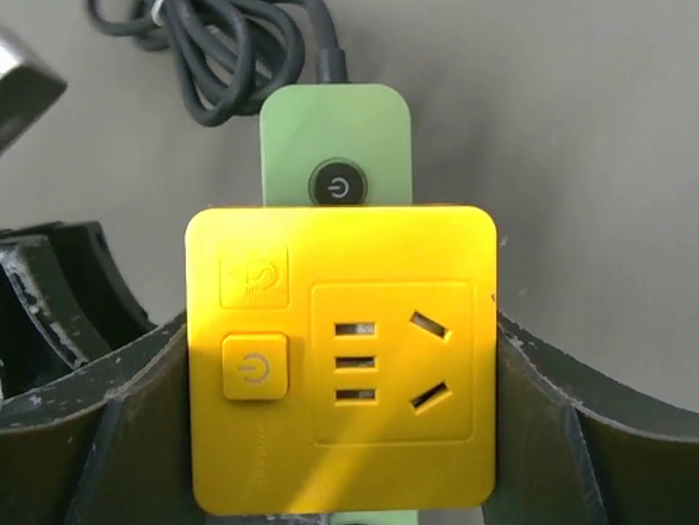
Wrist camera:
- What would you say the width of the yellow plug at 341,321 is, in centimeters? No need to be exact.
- 6 centimeters
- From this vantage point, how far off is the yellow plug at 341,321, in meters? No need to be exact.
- 0.10 meters
